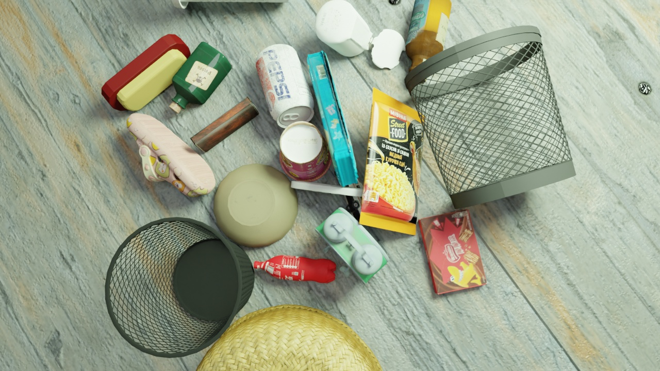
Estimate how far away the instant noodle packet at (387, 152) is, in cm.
79.6
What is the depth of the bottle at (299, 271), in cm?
81.6
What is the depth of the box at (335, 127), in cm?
78.9
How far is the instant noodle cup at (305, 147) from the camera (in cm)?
81.2
